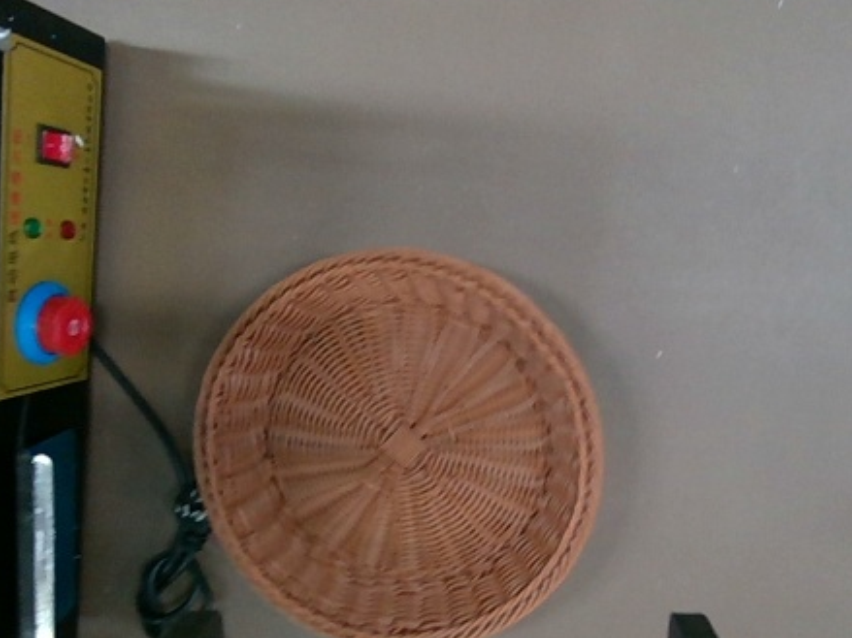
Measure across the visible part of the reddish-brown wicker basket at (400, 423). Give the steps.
Real size ~ 28.8 cm
Opposite edges: (196, 450), (600, 450)
Size in pixels = 600 - 196 = 404 px
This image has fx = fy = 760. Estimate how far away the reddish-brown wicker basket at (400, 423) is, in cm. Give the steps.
Depth = focal length * real size / size in pixels = 760 * 28.8 / 404 = 54.2 cm
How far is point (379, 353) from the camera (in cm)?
56.0
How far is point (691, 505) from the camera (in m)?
0.573
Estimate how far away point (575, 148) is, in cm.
54.0
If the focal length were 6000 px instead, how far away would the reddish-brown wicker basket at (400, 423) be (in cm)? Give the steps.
Depth = focal length * real size / size in pixels = 6000 * 28.8 / 404 = 427.7 cm
